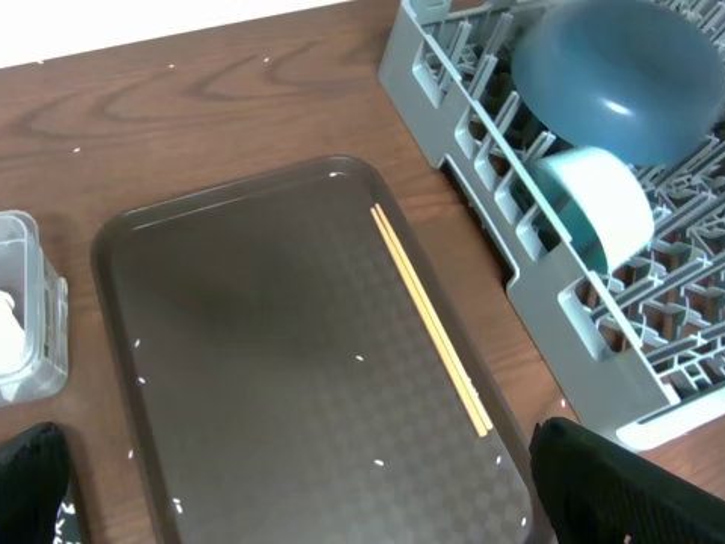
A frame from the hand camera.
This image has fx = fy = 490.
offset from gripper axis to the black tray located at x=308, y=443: 1 centimeter to the right and 23 centimeters down
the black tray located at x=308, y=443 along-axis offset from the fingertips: 23 centimeters
